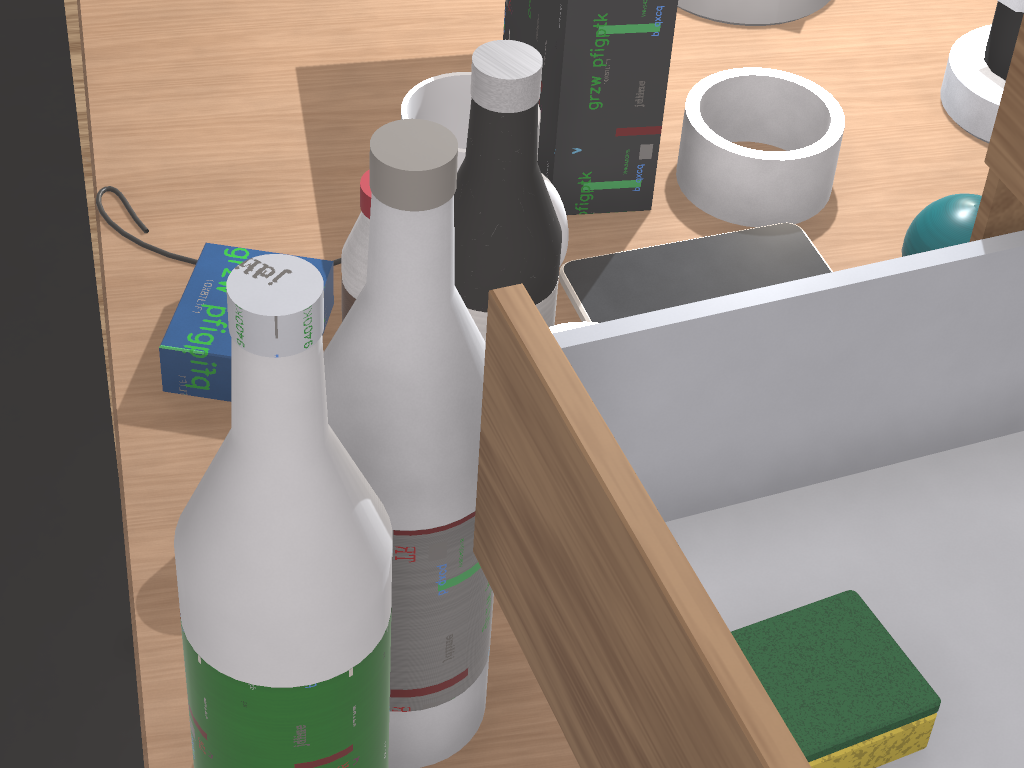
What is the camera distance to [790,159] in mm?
1107

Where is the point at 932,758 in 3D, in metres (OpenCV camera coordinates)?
(0.145, 0.129, 0.682)

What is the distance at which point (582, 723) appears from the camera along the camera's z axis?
2.163ft

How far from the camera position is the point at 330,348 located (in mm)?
734

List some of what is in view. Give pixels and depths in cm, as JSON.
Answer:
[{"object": "bottle", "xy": [284, 555], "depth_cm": 65.6}]

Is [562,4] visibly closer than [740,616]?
No

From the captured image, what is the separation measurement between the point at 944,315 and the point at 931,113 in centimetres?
52.5

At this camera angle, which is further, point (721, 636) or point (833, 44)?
point (833, 44)

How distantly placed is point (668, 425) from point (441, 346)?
88 mm

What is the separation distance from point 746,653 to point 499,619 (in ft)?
0.823

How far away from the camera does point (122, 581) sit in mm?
1941

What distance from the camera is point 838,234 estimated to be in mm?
1138

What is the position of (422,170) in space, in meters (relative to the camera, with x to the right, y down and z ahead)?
(-0.030, -0.071, 0.661)

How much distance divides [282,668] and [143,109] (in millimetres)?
590

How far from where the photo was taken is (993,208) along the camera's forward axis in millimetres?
728

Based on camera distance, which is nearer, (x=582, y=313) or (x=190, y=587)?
(x=190, y=587)

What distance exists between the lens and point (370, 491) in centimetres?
68.6

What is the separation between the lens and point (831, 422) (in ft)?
2.476
